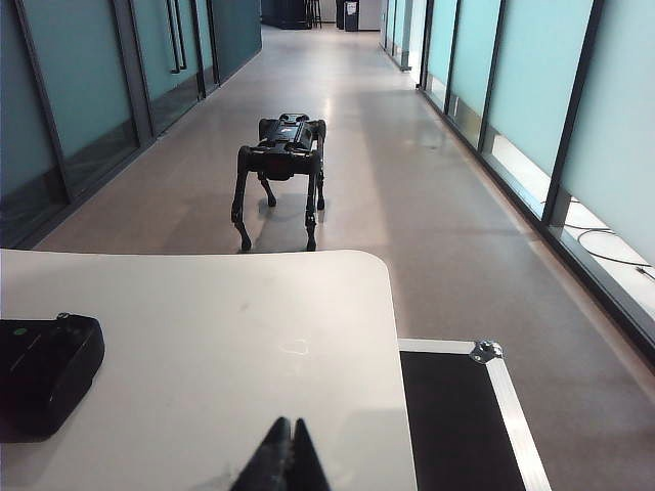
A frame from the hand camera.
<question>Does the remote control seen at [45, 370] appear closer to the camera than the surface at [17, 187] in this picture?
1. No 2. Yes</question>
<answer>2</answer>
